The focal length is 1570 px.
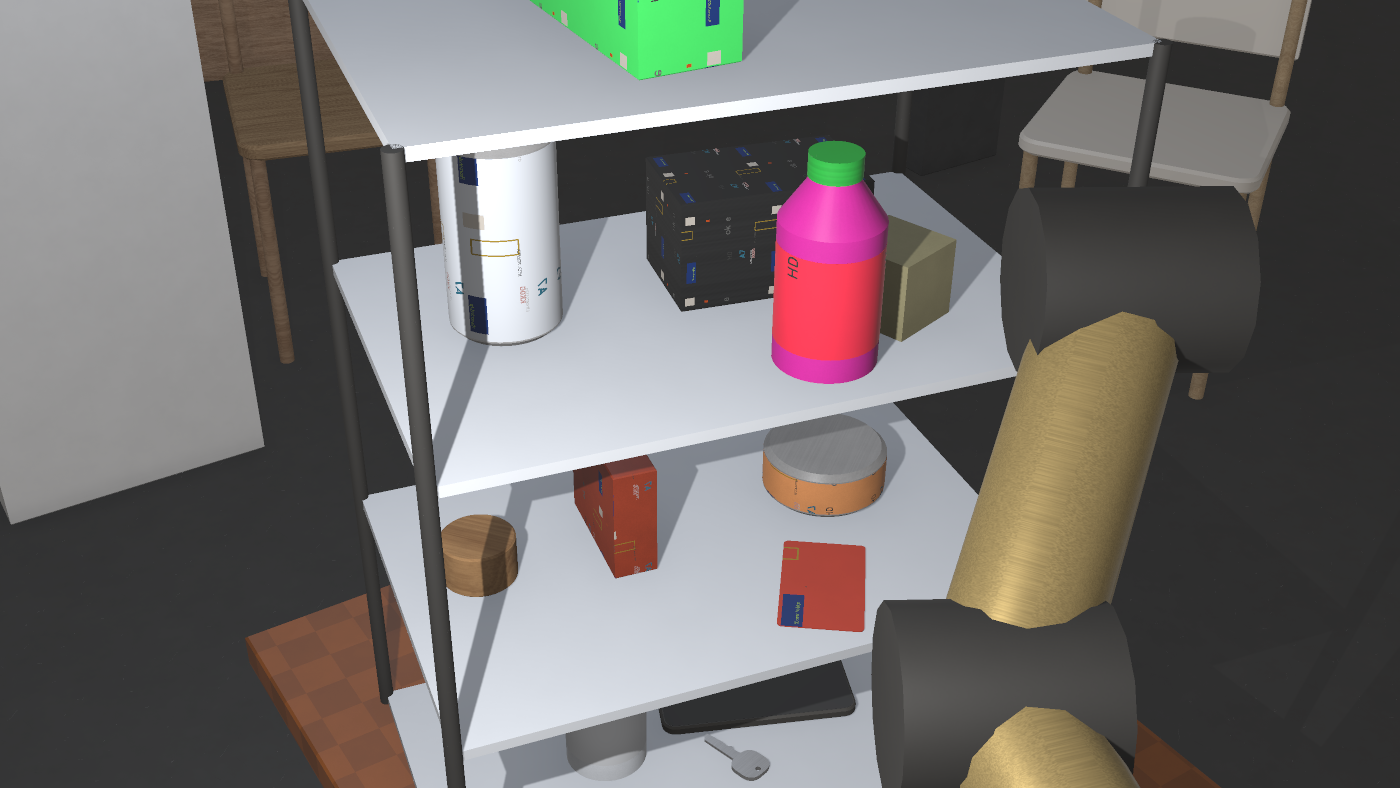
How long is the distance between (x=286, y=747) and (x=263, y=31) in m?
2.679

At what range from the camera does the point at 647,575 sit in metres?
1.006

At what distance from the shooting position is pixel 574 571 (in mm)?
1009

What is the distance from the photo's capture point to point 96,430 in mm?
2632

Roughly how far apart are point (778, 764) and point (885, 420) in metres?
0.262

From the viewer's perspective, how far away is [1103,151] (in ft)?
9.375

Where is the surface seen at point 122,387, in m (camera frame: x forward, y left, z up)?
(2.622, 0.967, 0.011)

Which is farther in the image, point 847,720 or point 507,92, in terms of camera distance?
point 847,720

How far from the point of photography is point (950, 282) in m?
0.920

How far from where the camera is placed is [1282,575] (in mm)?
2553

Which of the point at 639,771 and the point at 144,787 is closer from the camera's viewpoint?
the point at 639,771

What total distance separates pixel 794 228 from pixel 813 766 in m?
0.456

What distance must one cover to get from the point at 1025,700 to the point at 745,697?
2.017ft

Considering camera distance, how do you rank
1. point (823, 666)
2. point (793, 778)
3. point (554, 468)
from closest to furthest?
point (554, 468), point (793, 778), point (823, 666)

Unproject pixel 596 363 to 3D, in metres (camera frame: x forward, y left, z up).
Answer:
(0.878, 0.058, 0.017)

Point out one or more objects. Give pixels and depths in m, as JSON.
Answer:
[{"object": "box", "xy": [621, 512], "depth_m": 0.976}, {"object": "card", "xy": [822, 586], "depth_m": 0.997}]

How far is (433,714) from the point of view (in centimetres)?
115.3

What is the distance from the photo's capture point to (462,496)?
1.077m
